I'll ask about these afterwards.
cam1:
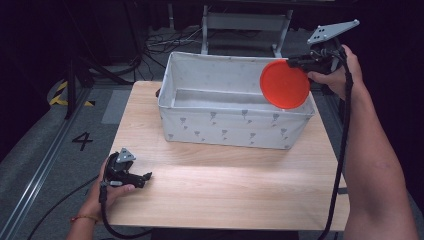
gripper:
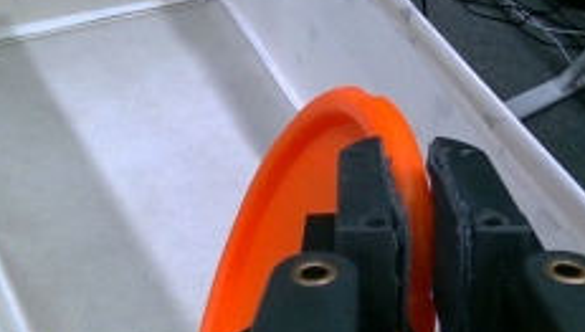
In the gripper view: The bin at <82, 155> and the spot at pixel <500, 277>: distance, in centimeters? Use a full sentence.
The spot at pixel <500, 277> lies at a distance from the bin at <82, 155> of about 41.8 centimeters.
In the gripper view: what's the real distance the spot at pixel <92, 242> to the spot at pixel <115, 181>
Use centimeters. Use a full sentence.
In the real scene, the spot at pixel <92, 242> and the spot at pixel <115, 181> are separated by 5.1 centimeters, point to point.
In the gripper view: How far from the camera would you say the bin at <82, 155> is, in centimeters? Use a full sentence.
The bin at <82, 155> has a depth from the camera of 44.9 centimeters.
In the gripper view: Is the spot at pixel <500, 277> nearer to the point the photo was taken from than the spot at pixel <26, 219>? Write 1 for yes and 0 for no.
1
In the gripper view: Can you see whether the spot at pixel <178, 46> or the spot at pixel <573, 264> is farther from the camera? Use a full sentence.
Between the spot at pixel <573, 264> and the spot at pixel <178, 46>, the one that lies farther from the camera is the spot at pixel <178, 46>.
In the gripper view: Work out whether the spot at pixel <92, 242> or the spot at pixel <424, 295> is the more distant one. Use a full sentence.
Comparing how far the spot at pixel <92, 242> and the spot at pixel <424, 295> are from the camera, the farther is the spot at pixel <92, 242>.
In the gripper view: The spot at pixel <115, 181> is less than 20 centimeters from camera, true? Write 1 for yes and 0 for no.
0
